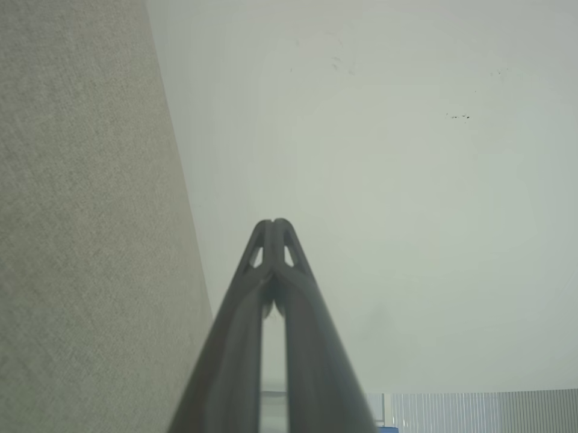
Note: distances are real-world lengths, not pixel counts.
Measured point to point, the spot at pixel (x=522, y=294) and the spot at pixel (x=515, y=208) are twenty-nine centimetres apart.
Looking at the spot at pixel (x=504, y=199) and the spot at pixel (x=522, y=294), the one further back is the spot at pixel (x=522, y=294).
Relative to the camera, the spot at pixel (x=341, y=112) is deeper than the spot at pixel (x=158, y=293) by twenty-six centimetres.
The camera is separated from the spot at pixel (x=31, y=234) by fifteen centimetres.
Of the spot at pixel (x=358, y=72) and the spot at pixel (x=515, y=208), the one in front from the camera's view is the spot at pixel (x=358, y=72).
